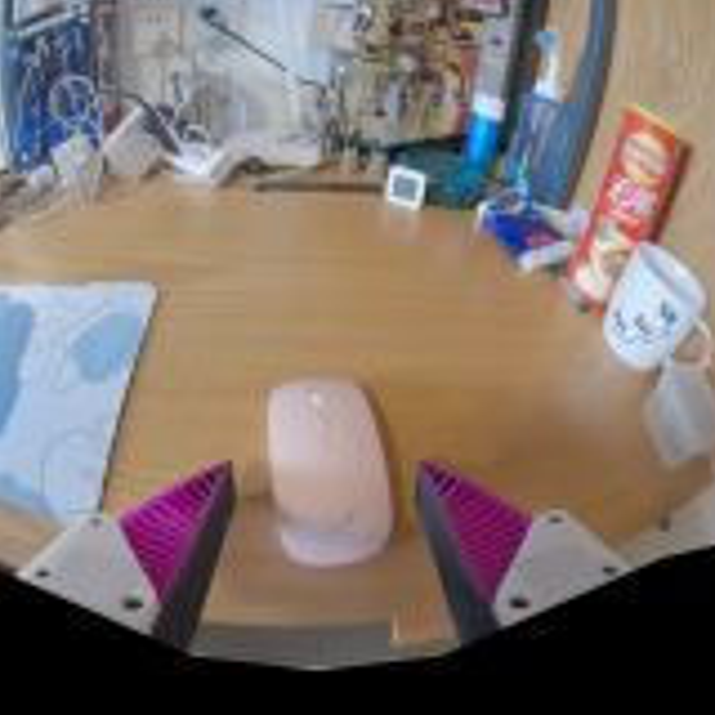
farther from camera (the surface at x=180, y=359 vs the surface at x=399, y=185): the surface at x=399, y=185
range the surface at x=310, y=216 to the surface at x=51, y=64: 50 cm
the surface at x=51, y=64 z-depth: 31 cm
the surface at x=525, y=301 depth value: 34 cm
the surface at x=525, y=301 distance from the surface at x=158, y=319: 32 cm
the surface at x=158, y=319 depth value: 28 cm
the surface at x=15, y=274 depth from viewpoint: 29 cm
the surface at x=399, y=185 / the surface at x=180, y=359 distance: 32 cm
